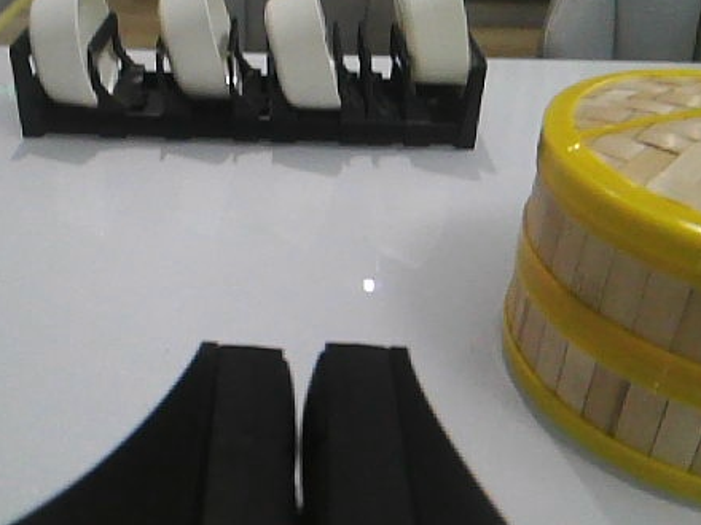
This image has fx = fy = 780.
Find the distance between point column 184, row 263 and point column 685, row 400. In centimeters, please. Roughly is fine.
32cm
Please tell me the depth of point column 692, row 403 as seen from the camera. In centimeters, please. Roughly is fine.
37cm
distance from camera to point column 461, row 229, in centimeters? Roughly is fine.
59cm
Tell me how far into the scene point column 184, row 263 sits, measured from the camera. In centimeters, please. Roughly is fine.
53cm
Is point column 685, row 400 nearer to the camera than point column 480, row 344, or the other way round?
point column 685, row 400
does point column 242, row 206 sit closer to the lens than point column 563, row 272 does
no
